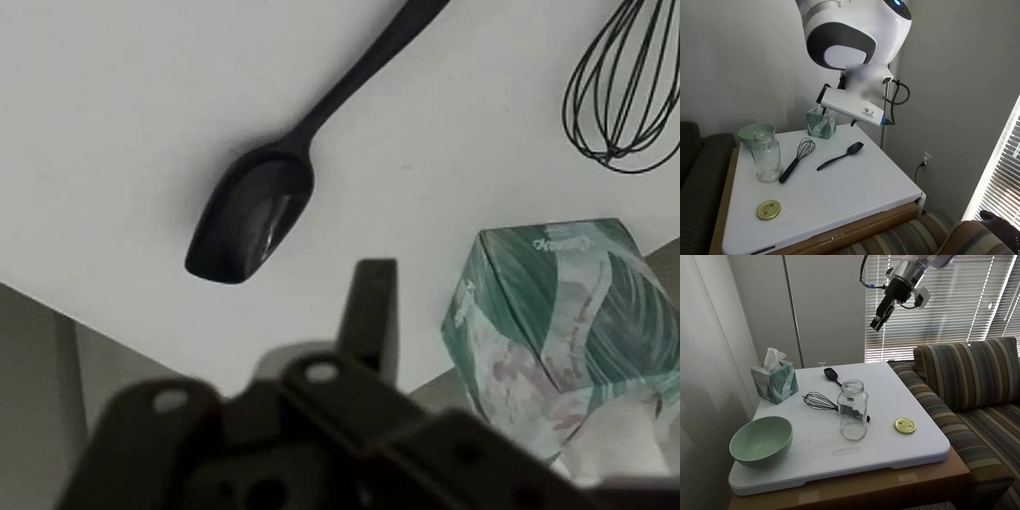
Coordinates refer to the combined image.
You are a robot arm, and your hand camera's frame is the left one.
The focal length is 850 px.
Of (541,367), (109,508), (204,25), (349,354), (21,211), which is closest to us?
(109,508)

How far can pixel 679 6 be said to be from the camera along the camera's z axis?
17.20 inches

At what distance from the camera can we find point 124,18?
37.4cm

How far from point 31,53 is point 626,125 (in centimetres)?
33.2

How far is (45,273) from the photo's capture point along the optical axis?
0.478m

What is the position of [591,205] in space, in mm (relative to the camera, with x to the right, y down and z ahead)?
(172, -34, 563)

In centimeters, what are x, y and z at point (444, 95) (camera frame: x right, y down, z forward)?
(5.6, -8.6, 45.2)

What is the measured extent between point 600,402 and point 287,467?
403 mm

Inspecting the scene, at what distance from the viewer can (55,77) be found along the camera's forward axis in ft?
1.272

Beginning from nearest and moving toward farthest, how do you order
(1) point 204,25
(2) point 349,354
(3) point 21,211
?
(2) point 349,354 → (1) point 204,25 → (3) point 21,211

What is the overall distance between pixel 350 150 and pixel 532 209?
149 mm

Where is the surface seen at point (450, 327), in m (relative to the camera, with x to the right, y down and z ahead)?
(0.080, 0.052, 0.614)

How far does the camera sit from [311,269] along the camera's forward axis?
21.06 inches

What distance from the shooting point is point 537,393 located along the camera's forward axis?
19.79 inches

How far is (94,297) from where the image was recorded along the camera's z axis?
0.503 m

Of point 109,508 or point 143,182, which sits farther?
point 143,182

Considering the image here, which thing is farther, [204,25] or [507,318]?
[507,318]

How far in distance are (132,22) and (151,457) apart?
30.7 centimetres

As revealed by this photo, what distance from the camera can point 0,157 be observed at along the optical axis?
41.4 centimetres

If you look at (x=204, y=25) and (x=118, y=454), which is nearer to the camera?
(x=118, y=454)

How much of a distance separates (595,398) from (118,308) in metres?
0.280

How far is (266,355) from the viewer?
1.939 feet

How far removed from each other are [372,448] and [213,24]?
0.321 meters
